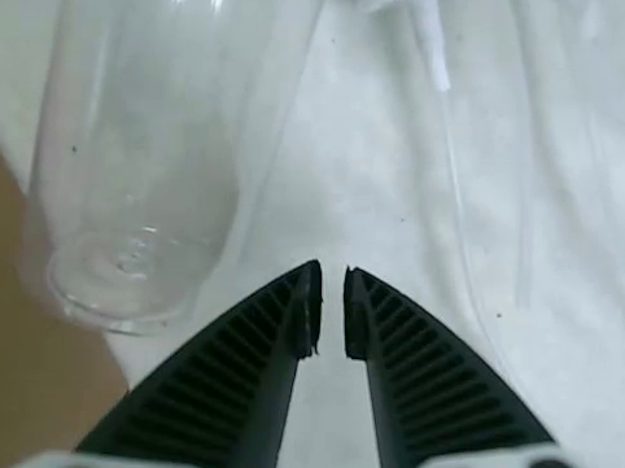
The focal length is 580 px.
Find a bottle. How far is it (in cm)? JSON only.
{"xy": [183, 7], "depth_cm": 13.4}
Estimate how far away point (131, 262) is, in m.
0.15
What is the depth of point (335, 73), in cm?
13.5
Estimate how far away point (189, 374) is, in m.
0.10
